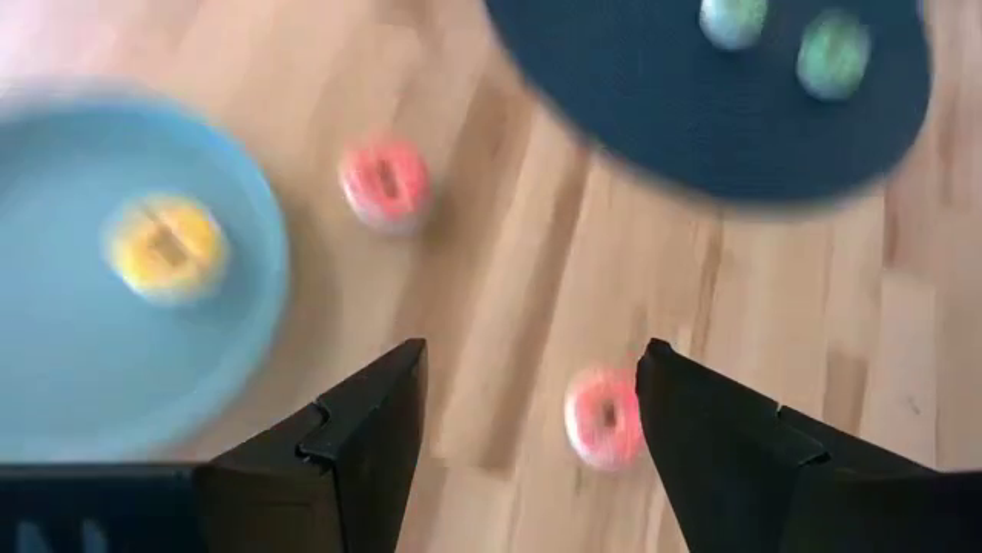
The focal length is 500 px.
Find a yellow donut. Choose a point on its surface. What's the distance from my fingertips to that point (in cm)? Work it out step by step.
Where the fingertips would meet: pixel (540, 368), depth ≈ 11.0 cm
Yellow donut: pixel (169, 251), depth ≈ 24.4 cm
Forward = object depth − fingertip depth = 24.4 − 11.0 = 13.4 cm
Right of the fingertips ≈ -17.1 cm
Down from the fingertips ≈ -3.4 cm
Distance = √(forward² + right² + down²) = √(13.4² + (-17.1)² + (-3.4)²) = 22.0 cm
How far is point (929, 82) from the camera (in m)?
0.406
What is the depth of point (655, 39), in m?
0.363
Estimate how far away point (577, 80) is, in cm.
34.0
